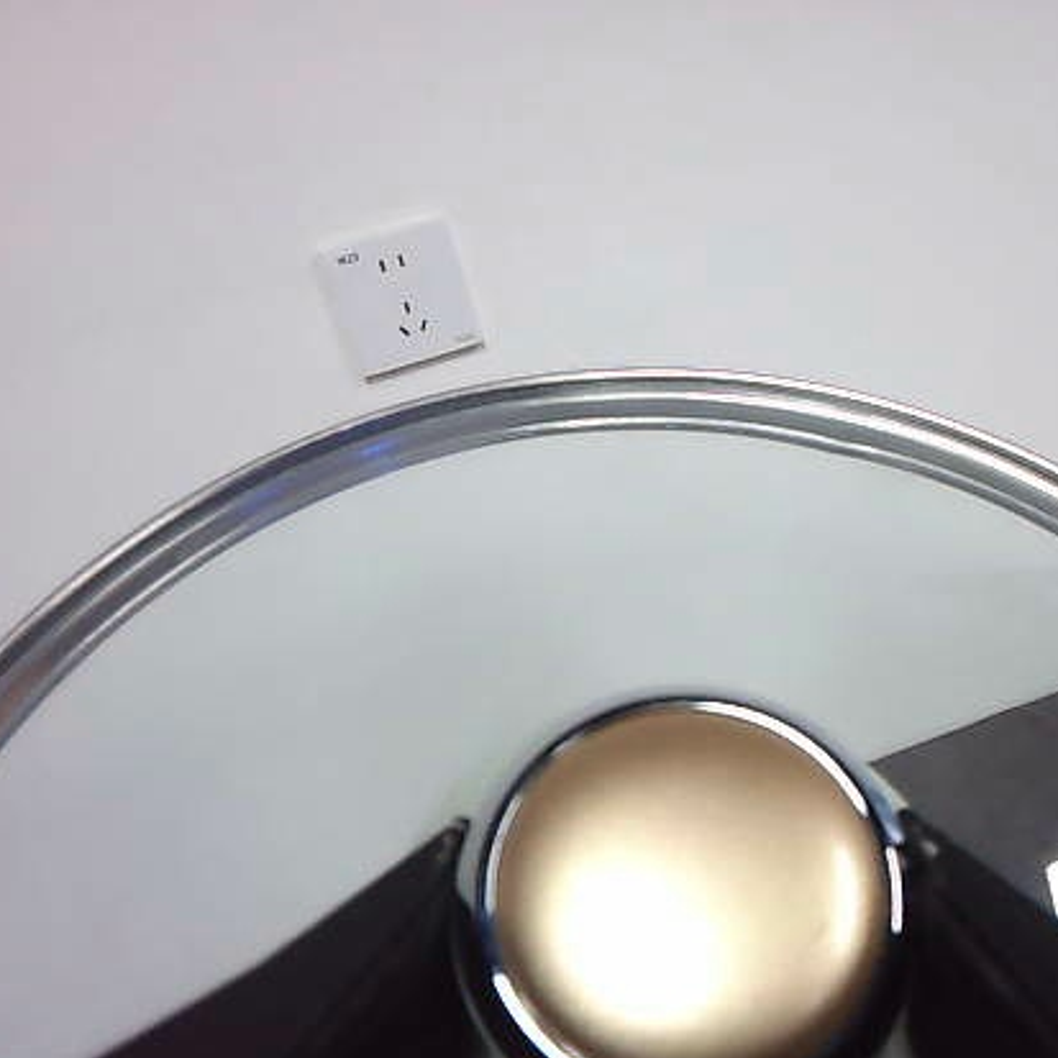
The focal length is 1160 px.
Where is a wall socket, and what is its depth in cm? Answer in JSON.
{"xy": [400, 298], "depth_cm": 69.2}
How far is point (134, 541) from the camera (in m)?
0.181
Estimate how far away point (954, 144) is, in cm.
85.4
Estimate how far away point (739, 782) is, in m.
0.108
